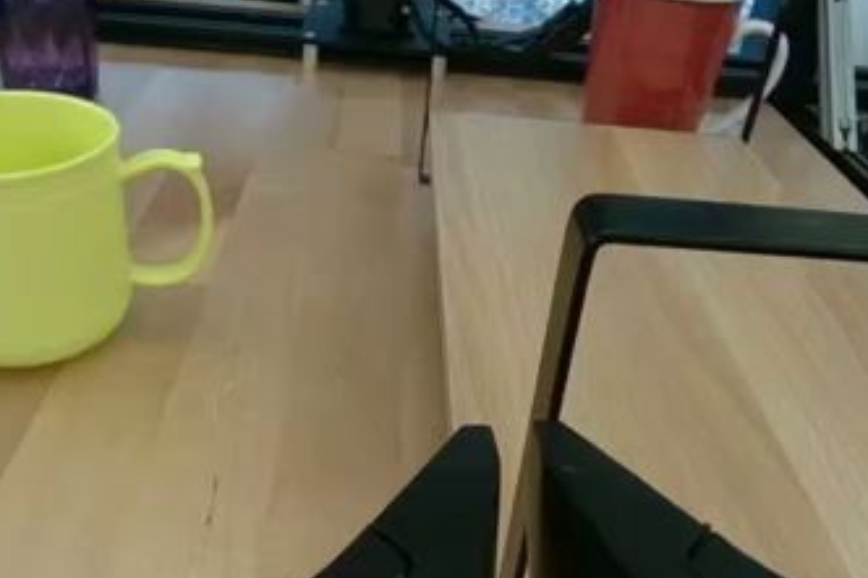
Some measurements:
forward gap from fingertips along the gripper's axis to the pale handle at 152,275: 28 cm.
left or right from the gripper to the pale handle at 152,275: Left.
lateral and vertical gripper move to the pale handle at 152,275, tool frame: Left 14 cm, down 6 cm.
